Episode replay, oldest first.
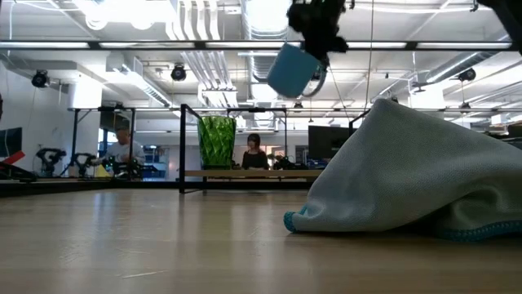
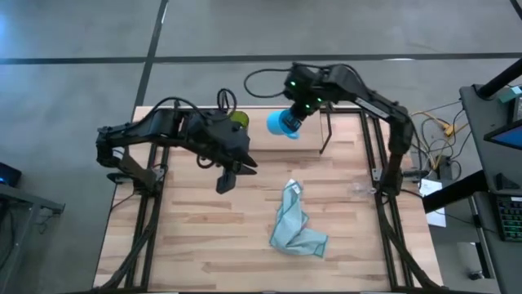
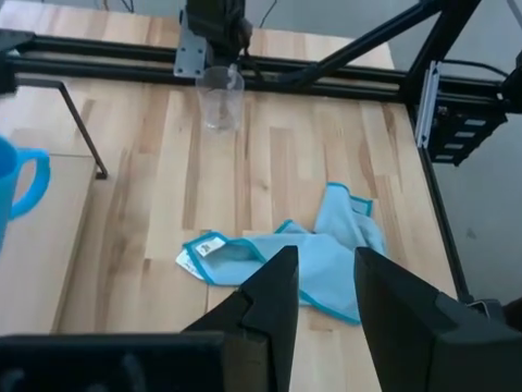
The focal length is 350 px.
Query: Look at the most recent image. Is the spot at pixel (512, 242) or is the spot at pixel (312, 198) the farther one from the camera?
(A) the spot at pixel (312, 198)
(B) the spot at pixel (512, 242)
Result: B
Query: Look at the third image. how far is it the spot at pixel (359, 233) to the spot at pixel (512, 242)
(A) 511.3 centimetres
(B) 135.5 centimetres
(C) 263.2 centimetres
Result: B
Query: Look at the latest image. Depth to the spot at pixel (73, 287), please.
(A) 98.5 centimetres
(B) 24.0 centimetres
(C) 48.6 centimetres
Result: C
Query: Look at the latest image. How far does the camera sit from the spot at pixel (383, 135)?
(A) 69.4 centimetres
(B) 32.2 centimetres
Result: A
